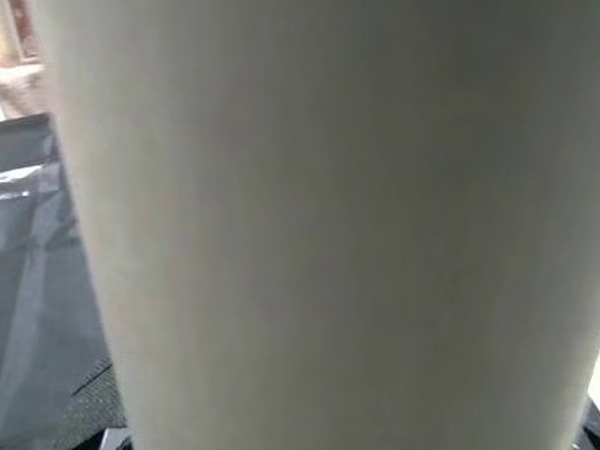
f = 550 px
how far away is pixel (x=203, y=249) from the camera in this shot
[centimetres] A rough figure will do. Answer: 5 centimetres, roughly.
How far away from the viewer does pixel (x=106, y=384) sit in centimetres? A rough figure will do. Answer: That's 7 centimetres.
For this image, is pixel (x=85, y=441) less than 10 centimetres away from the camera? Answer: Yes.
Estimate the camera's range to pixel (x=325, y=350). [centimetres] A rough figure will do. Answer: About 5 centimetres from the camera.
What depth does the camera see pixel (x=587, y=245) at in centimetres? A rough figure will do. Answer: Looks like 5 centimetres.
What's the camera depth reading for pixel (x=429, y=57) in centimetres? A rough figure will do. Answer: 4 centimetres, roughly.
